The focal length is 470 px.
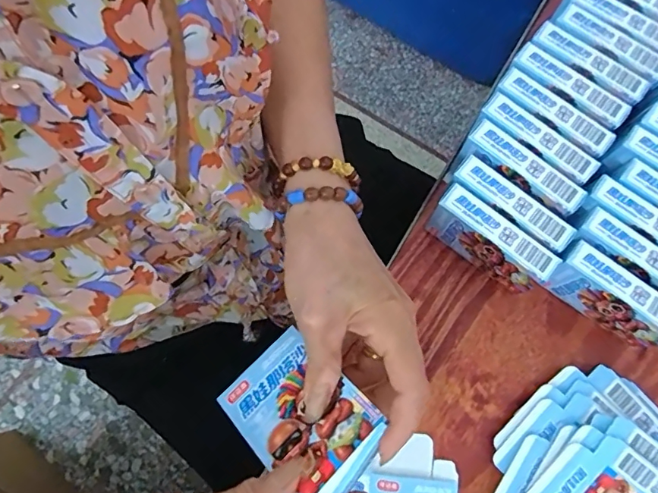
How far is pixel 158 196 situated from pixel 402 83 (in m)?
1.004

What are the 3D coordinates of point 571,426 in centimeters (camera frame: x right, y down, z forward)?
(17.6, 13.1, 33.7)

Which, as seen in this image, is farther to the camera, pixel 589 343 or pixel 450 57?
pixel 450 57

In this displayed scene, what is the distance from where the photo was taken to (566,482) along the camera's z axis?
0.327 m

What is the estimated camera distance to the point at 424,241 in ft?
1.302

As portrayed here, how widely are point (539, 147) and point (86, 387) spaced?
0.996 meters

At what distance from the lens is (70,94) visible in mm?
190

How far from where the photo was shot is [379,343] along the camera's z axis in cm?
25.4

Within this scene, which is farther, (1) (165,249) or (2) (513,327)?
(2) (513,327)

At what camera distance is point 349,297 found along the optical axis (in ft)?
0.851

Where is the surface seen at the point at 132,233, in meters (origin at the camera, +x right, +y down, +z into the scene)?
(-0.109, -0.007, 0.270)

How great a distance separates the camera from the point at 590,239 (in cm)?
32.4

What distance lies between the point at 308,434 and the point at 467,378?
0.157 metres

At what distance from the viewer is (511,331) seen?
37.5cm

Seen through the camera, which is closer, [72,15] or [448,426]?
[72,15]

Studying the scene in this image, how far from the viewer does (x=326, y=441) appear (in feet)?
0.861

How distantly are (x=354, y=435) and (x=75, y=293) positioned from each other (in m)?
0.161

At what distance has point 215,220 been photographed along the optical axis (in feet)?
0.973

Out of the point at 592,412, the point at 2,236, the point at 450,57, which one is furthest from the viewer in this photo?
the point at 450,57

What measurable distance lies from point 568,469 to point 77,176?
0.356 metres

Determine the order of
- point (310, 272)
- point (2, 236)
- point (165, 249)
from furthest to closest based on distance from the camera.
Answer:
point (165, 249)
point (310, 272)
point (2, 236)

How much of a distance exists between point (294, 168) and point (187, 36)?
9.5cm

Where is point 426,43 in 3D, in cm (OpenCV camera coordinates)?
(23.2, -48.3, 111.9)
